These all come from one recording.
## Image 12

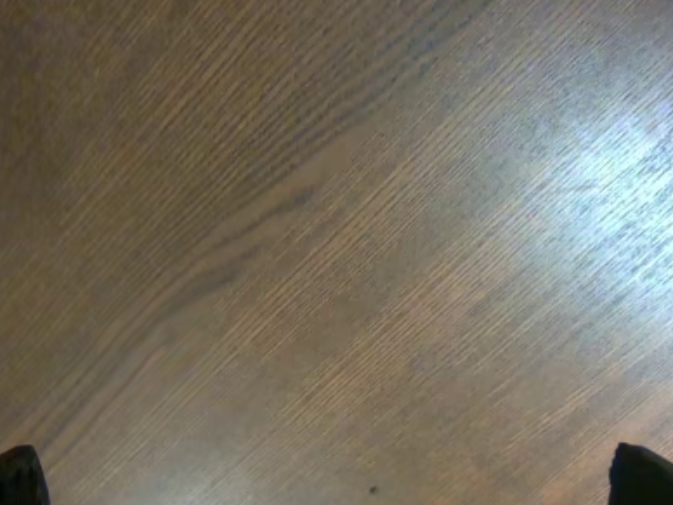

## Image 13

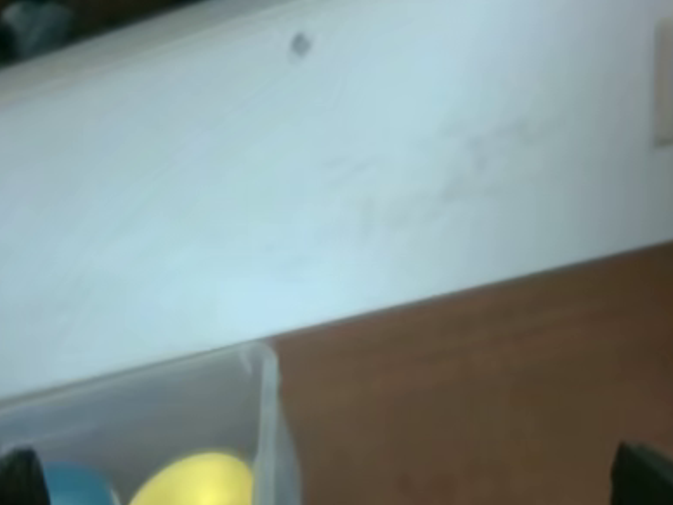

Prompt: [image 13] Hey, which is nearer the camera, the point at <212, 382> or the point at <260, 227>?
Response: The point at <212, 382>.

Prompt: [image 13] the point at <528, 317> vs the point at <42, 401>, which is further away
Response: The point at <528, 317>.

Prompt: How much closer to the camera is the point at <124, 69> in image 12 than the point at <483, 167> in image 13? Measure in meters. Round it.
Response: 0.40m.

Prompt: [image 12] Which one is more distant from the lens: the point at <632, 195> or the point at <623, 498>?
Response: The point at <632, 195>.

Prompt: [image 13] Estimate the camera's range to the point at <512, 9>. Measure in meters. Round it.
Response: 0.55m.

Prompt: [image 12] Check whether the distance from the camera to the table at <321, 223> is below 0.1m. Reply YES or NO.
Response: NO.

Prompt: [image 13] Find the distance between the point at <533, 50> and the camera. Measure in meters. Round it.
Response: 0.57m.

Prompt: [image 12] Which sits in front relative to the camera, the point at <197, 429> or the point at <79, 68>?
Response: The point at <79, 68>.

